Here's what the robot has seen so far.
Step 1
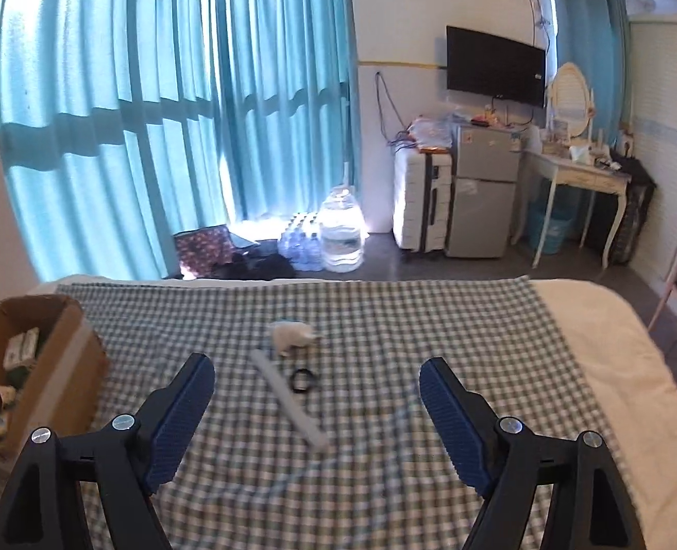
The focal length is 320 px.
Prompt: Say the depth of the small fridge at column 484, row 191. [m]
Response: 1.58

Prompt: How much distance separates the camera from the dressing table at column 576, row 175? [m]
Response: 1.40

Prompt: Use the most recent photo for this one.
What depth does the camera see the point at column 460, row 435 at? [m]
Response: 0.08

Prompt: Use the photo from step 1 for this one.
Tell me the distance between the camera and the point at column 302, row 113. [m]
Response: 1.84

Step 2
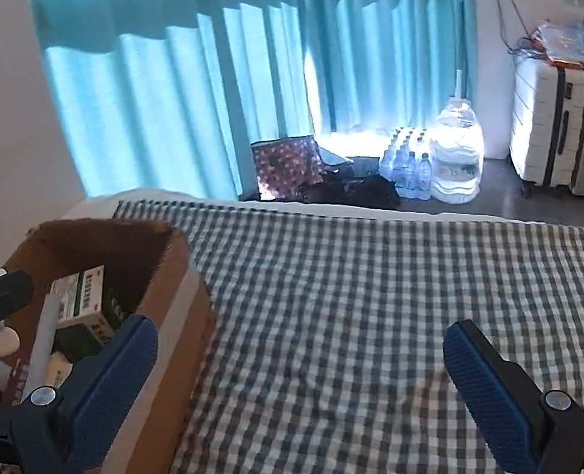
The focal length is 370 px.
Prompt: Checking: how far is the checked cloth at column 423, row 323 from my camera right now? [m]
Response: 0.38

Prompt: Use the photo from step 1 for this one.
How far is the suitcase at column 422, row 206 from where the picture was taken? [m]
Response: 1.65

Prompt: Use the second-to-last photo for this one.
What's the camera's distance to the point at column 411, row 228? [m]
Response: 1.72

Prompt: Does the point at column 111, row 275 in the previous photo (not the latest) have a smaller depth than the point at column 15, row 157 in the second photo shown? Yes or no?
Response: No

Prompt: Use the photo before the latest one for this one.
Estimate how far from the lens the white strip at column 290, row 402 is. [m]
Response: 0.38

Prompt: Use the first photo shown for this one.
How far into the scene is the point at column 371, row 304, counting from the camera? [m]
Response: 0.53

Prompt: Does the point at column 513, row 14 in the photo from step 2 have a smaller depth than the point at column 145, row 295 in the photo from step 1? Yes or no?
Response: No

